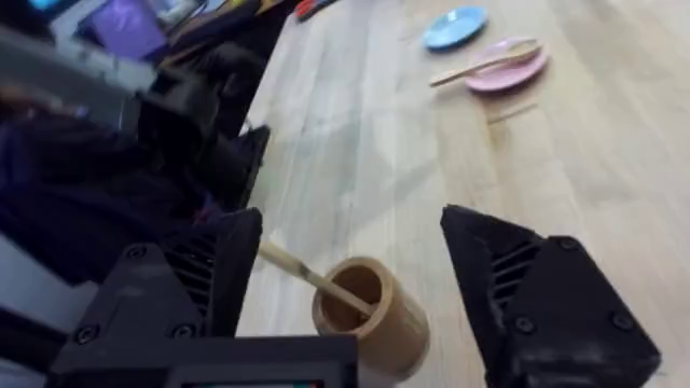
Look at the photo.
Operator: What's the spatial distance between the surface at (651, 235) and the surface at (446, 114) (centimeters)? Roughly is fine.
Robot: 21 centimetres
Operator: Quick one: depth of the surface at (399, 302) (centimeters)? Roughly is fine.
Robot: 24 centimetres
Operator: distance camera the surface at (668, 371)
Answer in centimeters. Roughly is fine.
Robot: 20 centimetres
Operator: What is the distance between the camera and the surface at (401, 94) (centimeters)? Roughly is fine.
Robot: 47 centimetres
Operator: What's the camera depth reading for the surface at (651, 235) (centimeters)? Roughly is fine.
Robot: 24 centimetres
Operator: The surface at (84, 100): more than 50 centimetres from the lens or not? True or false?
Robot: false
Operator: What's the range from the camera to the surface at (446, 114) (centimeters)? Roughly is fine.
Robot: 40 centimetres
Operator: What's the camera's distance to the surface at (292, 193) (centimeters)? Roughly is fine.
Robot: 45 centimetres
